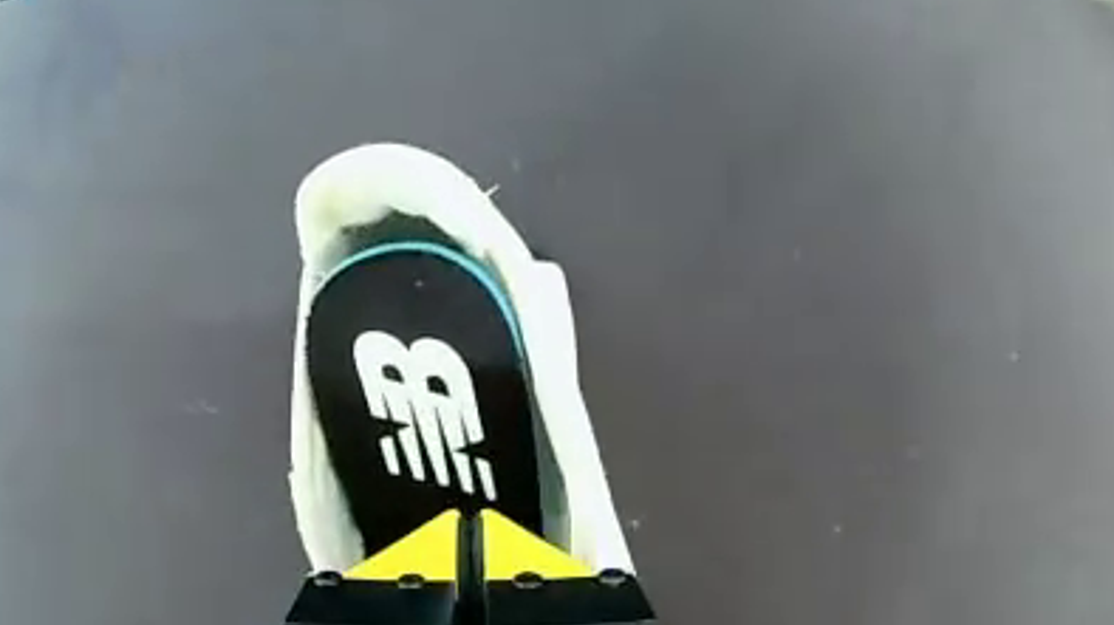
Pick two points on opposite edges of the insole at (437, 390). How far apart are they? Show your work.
Actual size ≈ 5.8 cm
Edge pixels: (317, 405), (527, 380)
Apparent size = √((527 − 317)² + (405 − 380)²) = 211 px
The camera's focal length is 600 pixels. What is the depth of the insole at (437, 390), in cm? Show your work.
Depth = focal length × actual size ÷ apparent size = 600 × 5.8 ÷ 211 = 16.5 cm
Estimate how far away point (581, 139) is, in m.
0.269
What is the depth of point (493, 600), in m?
0.076
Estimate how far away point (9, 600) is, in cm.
22.2
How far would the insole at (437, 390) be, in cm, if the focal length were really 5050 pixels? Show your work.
Depth = focal length × actual size ÷ apparent size = 5050 × 5.8 ÷ 211 = 138.8 cm
